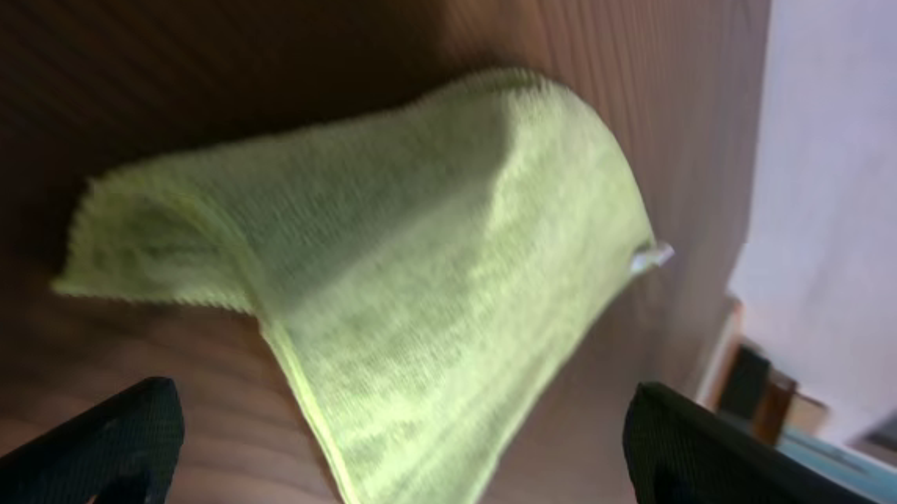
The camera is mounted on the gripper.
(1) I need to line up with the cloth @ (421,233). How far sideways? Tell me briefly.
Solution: I'd say 6 mm to the right.
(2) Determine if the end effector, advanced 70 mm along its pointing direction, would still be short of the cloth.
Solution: No
